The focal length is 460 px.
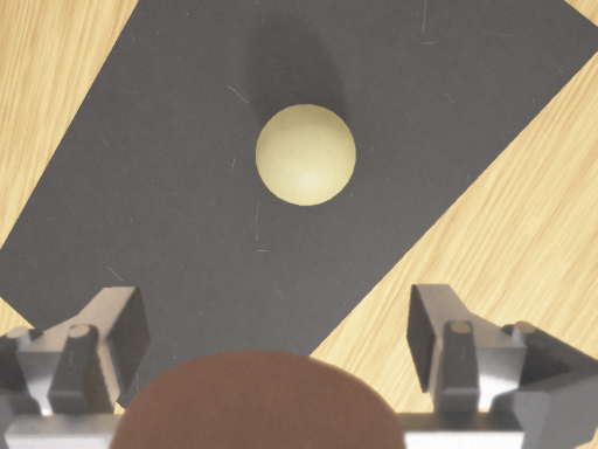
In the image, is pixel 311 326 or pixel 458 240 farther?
pixel 311 326

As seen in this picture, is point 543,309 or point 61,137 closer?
point 543,309

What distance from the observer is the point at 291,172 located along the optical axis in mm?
239

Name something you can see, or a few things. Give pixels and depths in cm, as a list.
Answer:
- ball [305, 154]: 23.5 cm

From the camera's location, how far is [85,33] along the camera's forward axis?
312 mm

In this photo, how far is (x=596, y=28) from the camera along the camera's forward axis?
24.0cm

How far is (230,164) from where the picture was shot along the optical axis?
30.6 cm

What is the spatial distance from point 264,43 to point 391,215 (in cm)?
13.2

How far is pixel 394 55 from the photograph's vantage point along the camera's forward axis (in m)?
0.27

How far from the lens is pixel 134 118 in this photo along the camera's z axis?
316 millimetres

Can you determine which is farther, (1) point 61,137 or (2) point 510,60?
(1) point 61,137

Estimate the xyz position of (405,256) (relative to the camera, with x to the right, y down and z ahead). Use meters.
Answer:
(0.067, 0.020, 0.291)

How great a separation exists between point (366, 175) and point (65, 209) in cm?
22.5

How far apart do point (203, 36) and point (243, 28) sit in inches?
1.07

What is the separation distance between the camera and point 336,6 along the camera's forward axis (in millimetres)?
269

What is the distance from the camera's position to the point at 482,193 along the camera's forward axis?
0.891 ft

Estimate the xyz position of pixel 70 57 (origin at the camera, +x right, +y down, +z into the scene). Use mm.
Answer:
(-158, -115, 319)

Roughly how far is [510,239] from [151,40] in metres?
0.26
